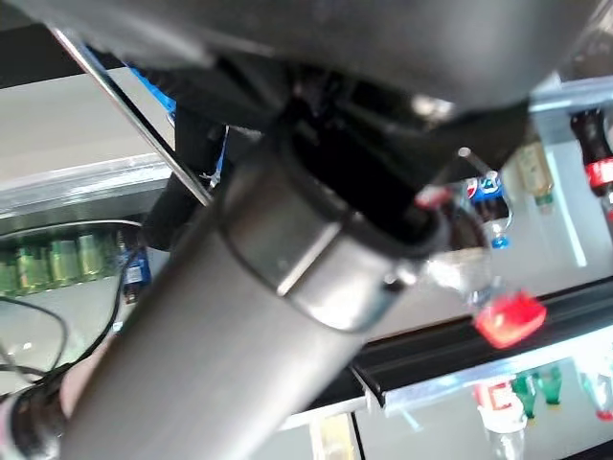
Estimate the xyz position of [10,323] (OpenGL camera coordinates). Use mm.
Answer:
(-711, -191, -651)

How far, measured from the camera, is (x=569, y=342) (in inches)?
17.04

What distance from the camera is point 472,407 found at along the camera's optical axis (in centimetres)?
70.5

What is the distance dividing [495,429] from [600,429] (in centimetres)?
47.4

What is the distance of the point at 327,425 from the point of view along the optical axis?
1.505 feet

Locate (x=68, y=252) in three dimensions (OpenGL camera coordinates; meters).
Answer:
(-0.537, -0.022, -0.624)

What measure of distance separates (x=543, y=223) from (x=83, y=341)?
1172mm

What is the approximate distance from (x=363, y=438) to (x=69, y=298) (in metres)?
0.768

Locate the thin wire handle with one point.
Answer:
(135, 120)

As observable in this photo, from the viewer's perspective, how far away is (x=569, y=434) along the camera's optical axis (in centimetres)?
67.8

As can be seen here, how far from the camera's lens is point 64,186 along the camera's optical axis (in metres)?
0.426

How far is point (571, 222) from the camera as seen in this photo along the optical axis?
755 millimetres

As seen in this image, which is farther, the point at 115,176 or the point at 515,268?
the point at 515,268

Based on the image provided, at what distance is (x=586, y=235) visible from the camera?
75.5 cm

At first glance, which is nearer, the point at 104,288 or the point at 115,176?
the point at 115,176

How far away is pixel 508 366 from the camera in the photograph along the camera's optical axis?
1.396 feet

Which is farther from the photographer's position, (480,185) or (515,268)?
(515,268)

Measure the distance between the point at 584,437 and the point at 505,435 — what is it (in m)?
0.430
